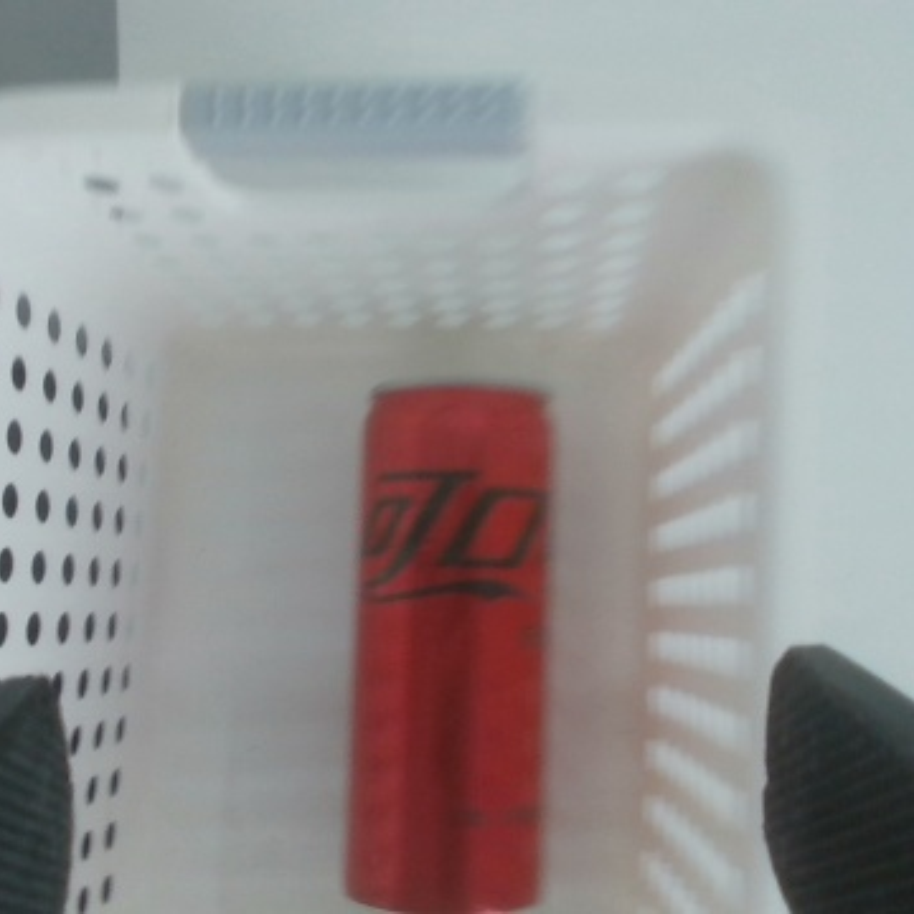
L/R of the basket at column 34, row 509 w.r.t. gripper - left
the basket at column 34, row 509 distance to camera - 29.3 cm
